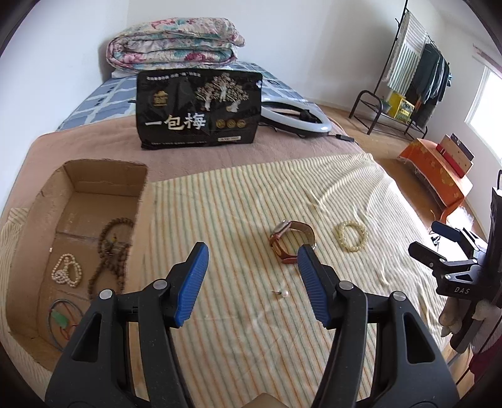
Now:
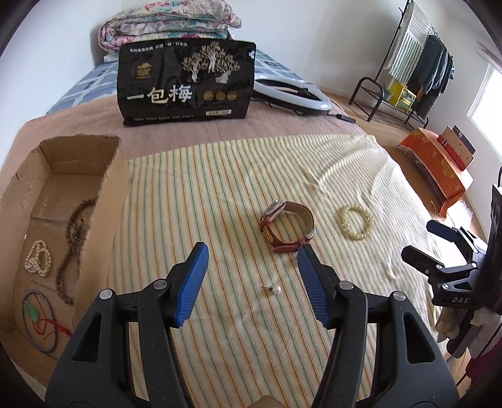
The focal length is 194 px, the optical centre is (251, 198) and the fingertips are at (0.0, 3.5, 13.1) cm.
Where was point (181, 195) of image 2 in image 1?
[202, 216]
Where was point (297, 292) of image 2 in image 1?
[301, 296]
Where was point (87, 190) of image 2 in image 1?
[115, 210]
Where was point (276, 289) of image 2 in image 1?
[284, 293]
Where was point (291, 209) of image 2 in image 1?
[296, 227]
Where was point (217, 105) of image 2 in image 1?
[228, 132]
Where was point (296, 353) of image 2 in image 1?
[302, 347]
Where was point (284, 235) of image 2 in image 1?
[290, 249]
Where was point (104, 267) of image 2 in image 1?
[137, 279]
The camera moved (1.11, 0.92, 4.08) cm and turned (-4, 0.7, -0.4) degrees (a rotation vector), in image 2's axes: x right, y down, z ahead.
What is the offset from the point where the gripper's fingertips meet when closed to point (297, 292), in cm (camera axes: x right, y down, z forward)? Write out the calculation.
Match in image 1: (301, 296)
Lens distortion: too large to triangulate
Estimated depth ≈ 17.1 cm
Right of the camera ≈ 4.5 cm
Down from the camera ≈ 9.3 cm
Offset = (right, down, depth) - fingertips = (4.5, 9.3, 17.1) - (0.0, 3.5, 13.1) = (4.5, 5.8, 4.0) cm
Between the fingers? no
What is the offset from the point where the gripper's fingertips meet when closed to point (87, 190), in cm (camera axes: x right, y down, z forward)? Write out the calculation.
Match in image 1: (115, 210)
Lens distortion: too large to triangulate
Estimated depth ≈ 17.8 cm
Right of the camera ≈ -20.6 cm
Down from the camera ≈ -0.9 cm
Offset = (right, down, depth) - fingertips = (-20.6, -0.9, 17.8) - (0.0, 3.5, 13.1) = (-20.6, -4.4, 4.7) cm
Between the fingers? no
